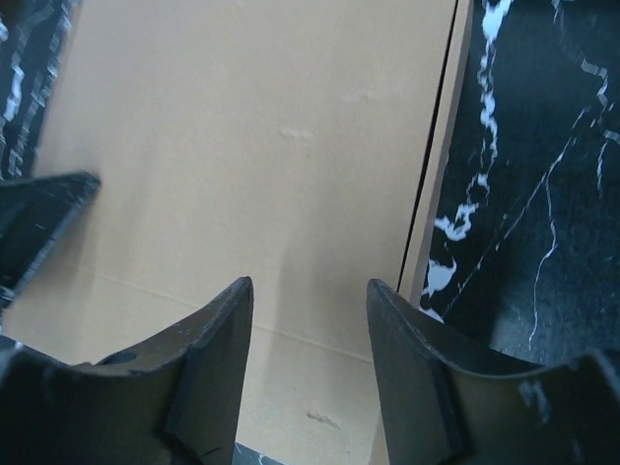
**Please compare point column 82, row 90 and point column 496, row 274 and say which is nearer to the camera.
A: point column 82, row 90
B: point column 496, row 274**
B

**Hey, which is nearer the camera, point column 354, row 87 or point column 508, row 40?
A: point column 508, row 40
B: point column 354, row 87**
B

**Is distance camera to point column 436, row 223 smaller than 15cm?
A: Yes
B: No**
B

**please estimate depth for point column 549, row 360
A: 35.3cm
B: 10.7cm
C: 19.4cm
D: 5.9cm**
C

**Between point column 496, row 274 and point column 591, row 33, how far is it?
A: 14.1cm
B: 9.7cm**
A

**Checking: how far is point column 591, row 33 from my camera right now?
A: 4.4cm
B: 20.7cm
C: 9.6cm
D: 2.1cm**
B

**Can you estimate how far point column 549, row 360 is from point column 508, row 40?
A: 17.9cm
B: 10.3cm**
A

